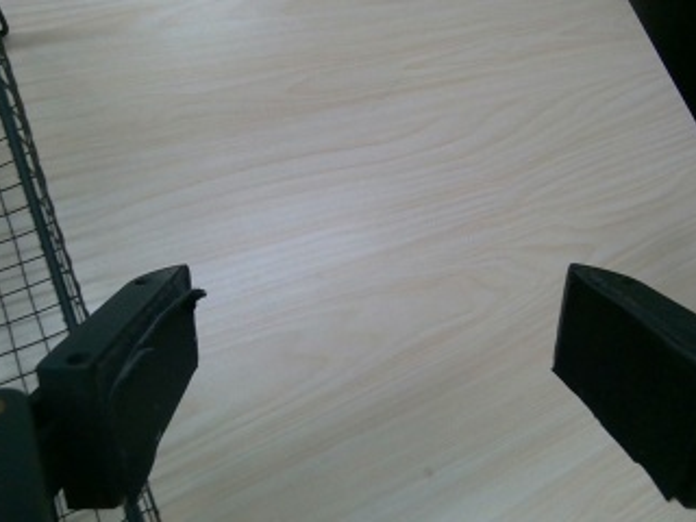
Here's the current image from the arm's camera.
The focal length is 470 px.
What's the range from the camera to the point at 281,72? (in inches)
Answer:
approx. 13.1 in
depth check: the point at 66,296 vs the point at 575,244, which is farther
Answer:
the point at 575,244
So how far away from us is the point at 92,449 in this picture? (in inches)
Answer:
approx. 2.5 in
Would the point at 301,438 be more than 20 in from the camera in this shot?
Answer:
no
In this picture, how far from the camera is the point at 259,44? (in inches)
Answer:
approx. 13.1 in
